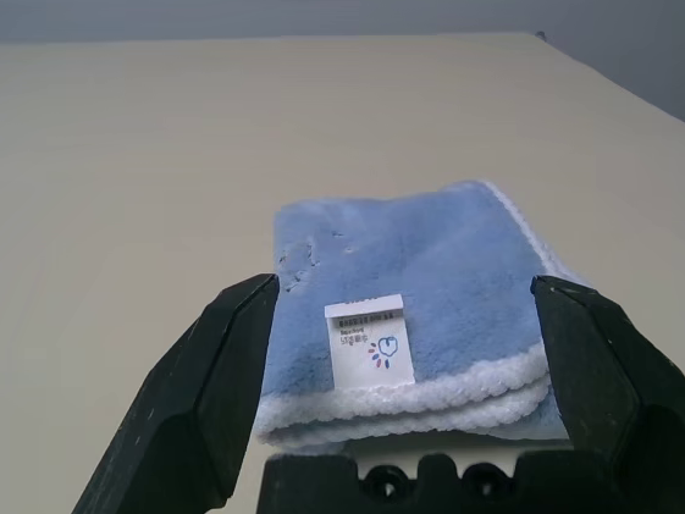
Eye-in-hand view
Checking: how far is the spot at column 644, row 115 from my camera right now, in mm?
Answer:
around 423 mm
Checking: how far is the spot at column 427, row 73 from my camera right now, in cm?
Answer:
around 58.0 cm
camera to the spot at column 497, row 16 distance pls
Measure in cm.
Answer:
around 79.7 cm
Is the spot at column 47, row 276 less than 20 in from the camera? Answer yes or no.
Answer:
yes
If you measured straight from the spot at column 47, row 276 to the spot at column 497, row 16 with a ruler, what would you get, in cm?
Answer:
around 80.2 cm
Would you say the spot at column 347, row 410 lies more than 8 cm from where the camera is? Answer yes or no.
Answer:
yes
